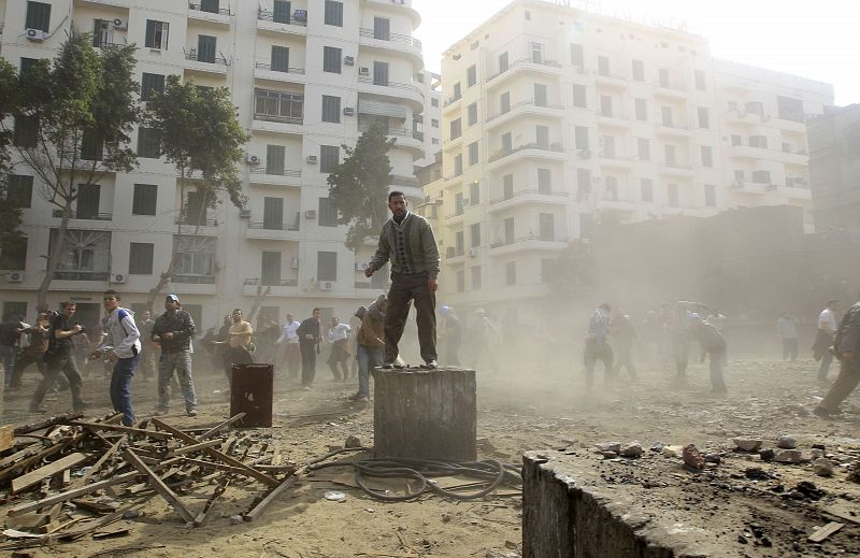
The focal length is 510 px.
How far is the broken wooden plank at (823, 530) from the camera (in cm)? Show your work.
Opposite edges: (809, 541), (839, 522)
True size ~ 11.0 cm
Apparent size = sqrt((839 - 809)**2 + (541 - 522)**2) = 36 px
Depth = focal length * true size / apparent size = 510 * 11.0 / 36 = 155.8 cm
